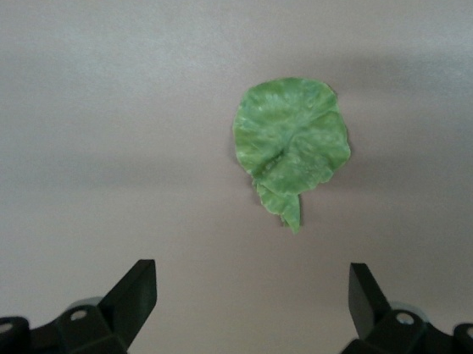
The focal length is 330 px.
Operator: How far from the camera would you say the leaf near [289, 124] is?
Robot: 30.5 cm
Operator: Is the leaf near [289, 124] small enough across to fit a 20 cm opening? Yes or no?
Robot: yes
